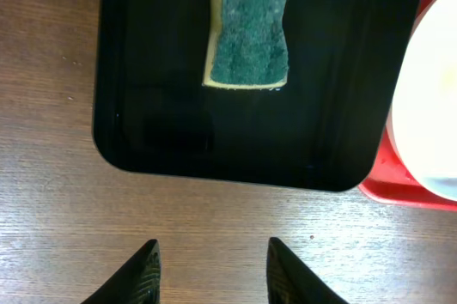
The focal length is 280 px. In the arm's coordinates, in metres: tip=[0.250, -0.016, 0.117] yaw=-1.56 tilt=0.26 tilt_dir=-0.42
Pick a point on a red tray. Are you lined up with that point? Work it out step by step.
Red tray: at (389, 185)
Going straight down, the gripper lands at: (198, 173)
Gap right in the picture ≈ 0.168 m
Gap up in the picture ≈ -0.023 m
Picture right, in the arm's axes = (cos(yaw), sin(yaw)) = (cos(-1.56), sin(-1.56)) = (0.011, -1.000)
Picture up, in the arm's axes = (-sin(yaw), cos(yaw)) = (1.000, 0.011)
Move = gap right · picture right + gap up · picture up = 0.168 · (0.011, -1.000) + (-0.023) · (1.000, 0.011) = (-0.021, -0.168) m
New position = tip + move = (0.250, -0.016) + (-0.021, -0.168) = (0.229, -0.184) m
Length of the move = √((-0.021)² + (-0.168)²) = 0.169 m
Lined up (within 0.02 m)? 0.169 ≥ 0.02, so no
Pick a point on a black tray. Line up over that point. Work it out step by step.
Black tray: at (289, 136)
Going straight down, the gripper lands at: (198, 173)
Gap right in the picture ≈ 0.074 m
Gap up in the picture ≈ 0.020 m
Picture right, in the arm's axes = (cos(yaw), sin(yaw)) = (cos(-1.56), sin(-1.56)) = (0.011, -1.000)
Picture up, in the arm's axes = (-sin(yaw), cos(yaw)) = (1.000, 0.011)
Move = gap right · picture right + gap up · picture up = 0.074 · (0.011, -1.000) + 0.020 · (1.000, 0.011) = (0.021, -0.074) m
New position = tip + move = (0.250, -0.016) + (0.021, -0.074) = (0.271, -0.090) m
Length of the move = √(0.021² + (-0.074)²) = 0.077 m
Lined up already (within 0.02 m)? 0.077 ≥ 0.02, so no
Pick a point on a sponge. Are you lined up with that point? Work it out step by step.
Sponge: at (246, 63)
Going straight down, the gripper lands at: (198, 173)
Gap right in the picture ≈ 0.030 m
Gap up in the picture ≈ 0.073 m
Picture right, in the arm's axes = (cos(yaw), sin(yaw)) = (cos(-1.56), sin(-1.56)) = (0.011, -1.000)
Picture up, in the arm's axes = (-sin(yaw), cos(yaw)) = (1.000, 0.011)
Move = gap right · picture right + gap up · picture up = 0.030 · (0.011, -1.000) + 0.073 · (1.000, 0.011) = (0.073, -0.029) m
New position = tip + move = (0.250, -0.016) + (0.073, -0.029) = (0.323, -0.045) m
Length of the move = √(0.073² + (-0.029)²) = 0.079 m
Lined up (within 0.02 m)? 0.079 ≥ 0.02, so no
